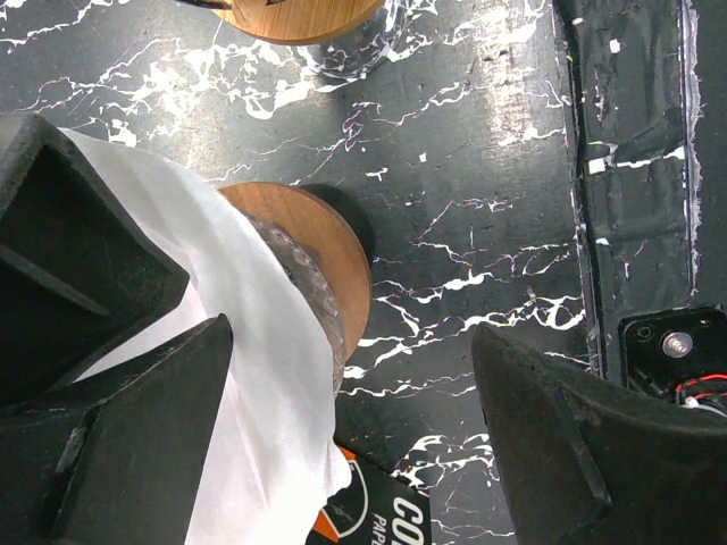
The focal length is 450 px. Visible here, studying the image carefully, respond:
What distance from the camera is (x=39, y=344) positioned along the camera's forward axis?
0.097 metres

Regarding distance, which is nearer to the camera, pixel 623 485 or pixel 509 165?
pixel 623 485

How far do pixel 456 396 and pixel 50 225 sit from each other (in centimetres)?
32.4

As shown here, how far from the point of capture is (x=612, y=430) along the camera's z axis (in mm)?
69

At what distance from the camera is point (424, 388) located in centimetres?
36.3

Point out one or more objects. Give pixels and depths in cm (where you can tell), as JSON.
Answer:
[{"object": "dripper", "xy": [298, 263]}, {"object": "filter", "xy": [255, 385], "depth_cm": 15.0}]

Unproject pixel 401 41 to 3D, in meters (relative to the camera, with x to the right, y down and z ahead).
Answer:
(0.031, -0.158, 0.299)

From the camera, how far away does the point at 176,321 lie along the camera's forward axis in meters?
0.147

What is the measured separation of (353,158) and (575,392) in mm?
265

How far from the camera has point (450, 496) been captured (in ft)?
1.269

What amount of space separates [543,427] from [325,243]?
122mm

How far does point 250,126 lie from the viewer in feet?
1.072

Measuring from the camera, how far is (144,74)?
0.326 metres

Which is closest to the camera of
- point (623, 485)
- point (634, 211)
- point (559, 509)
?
point (623, 485)

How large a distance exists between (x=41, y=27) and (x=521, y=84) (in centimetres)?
35.1

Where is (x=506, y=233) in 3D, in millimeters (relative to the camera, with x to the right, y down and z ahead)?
(110, -31, 324)

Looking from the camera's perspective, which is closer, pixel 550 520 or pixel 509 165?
pixel 550 520

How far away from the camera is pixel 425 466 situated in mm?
382
